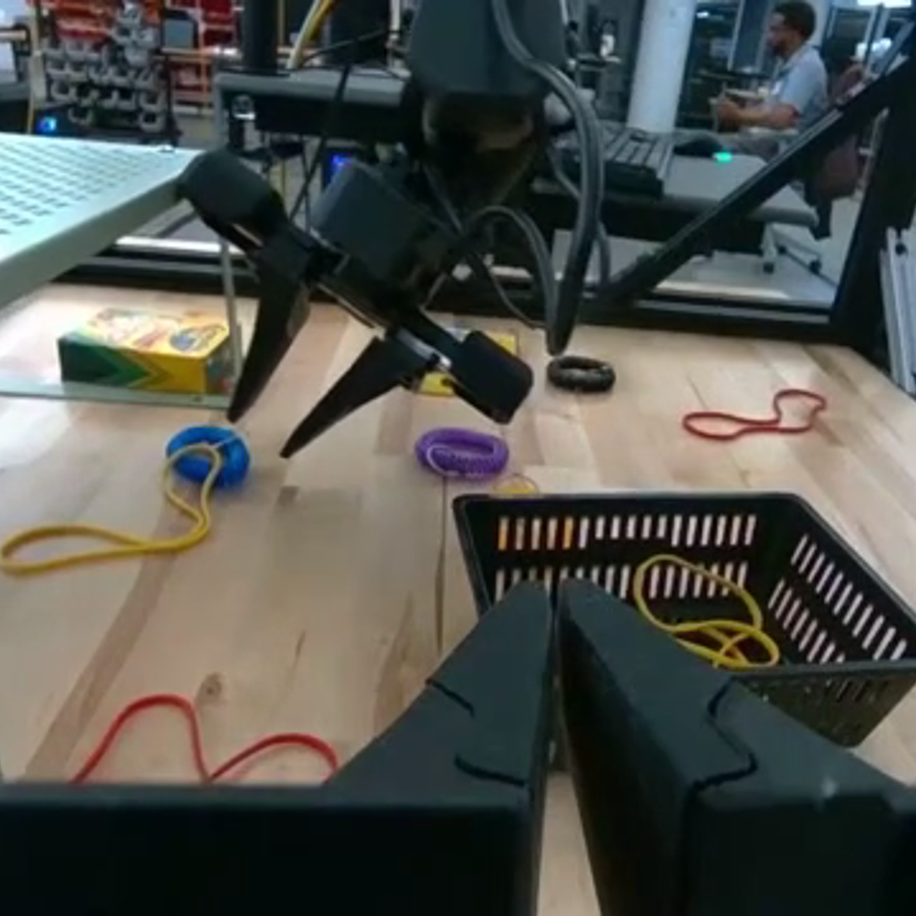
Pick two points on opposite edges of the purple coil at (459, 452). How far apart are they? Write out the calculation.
Physical span: about 5.3 cm
Opposite edges: (418, 452), (507, 452)
Span in the image = 507 - 418 = 89 px
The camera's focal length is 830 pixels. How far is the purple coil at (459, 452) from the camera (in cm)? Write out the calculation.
Distance from the camera = focal length * physical span / span in the image = 830 * 5.3 / 89 = 49.4 cm
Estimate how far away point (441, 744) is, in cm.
6.3
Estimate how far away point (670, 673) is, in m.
0.077
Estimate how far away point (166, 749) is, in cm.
27.8
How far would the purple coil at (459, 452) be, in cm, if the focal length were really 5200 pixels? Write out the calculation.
Distance from the camera = focal length * physical span / span in the image = 5200 * 5.3 / 89 = 309.7 cm
